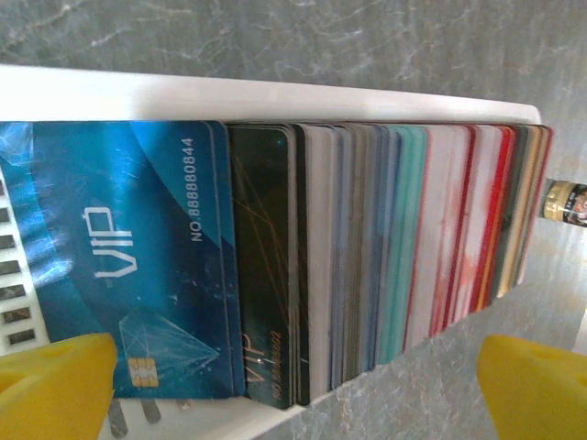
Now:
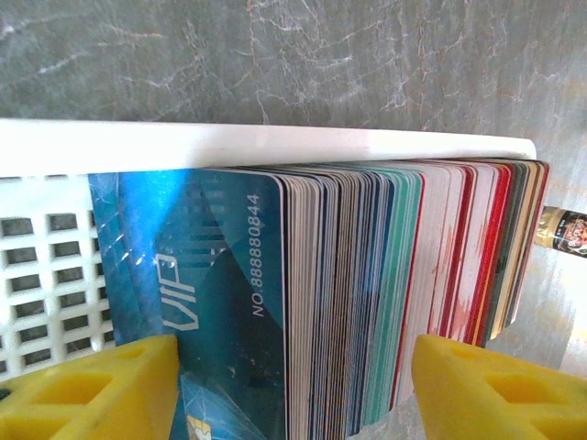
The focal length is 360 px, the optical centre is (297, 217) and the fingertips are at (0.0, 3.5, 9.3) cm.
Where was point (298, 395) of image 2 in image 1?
[320, 327]
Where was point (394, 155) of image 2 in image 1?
[403, 115]
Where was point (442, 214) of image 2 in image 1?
[448, 169]
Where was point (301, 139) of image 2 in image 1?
[312, 96]
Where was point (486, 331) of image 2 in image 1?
[493, 288]
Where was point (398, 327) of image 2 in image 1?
[409, 273]
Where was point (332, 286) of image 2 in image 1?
[348, 227]
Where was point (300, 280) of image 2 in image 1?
[318, 218]
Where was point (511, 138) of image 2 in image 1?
[516, 104]
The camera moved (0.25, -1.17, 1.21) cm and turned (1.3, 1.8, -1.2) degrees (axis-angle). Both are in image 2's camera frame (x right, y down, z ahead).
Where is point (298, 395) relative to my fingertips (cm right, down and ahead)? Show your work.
Match in image 1: (320, 327)
Lens distortion: small
Corrected for the turn = (320, 327) rotated by (-1.3, -1.8, 1.2) degrees = (306, 336)
Parallax in y = 336 - 395 = -59 px
Pixels from centre = 336 - 217 = 119 px
Depth = (focal length · move down - pixels from centre · move ahead) / parallax = (360 · (-1.17) - 119 · 1.21) / (-59) = (-421.2 - 143.99) / (-59) = -565.19 / (-59) = 9.6 cm
Right of the camera = (x - centre x) · depth / focal length = (298 - 297) · 9.6 / 360 = 0.0 cm
Down from the camera = (y - centre y) · depth / focal length = (395 - 217) · 9.6 / 360 = 4.7 cm
Offset = (right, down, depth) - fingertips = (0.0, 4.7, 9.6) - (0.0, 3.5, 9.3) = (0.0, 1.2, 0.3) cm
Is that point where the fingertips would close? maybe
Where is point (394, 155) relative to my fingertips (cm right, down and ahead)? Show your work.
Match in image 1: (403, 115)
Lens distortion: small
Corrected for the turn = (403, 115) rotated by (-1.3, -1.8, 1.2) degrees = (392, 127)
Parallax in y = 127 - 155 = -28 px
Pixels from centre = 127 - 217 = -90 px
Depth = (focal length · move down - pixels from centre · move ahead) / parallax = (360 · (-1.17) - (-90) · 1.21) / (-28) = (-421.2 - (-108.9)) / (-28) = -312.3 / (-28) = 11.2 cm
Right of the camera = (x - centre x) · depth / focal length = (394 - 297) · 11.2 / 360 = 3.0 cm
Down from the camera = (y - centre y) · depth / focal length = (155 - 217) · 11.2 / 360 = -1.9 cm
Offset = (right, down, depth) - fingertips = (3.0, -1.9, 11.2) - (0.0, 3.5, 9.3) = (3.0, -5.4, 1.9) cm
Is that point where the fingertips would close? no
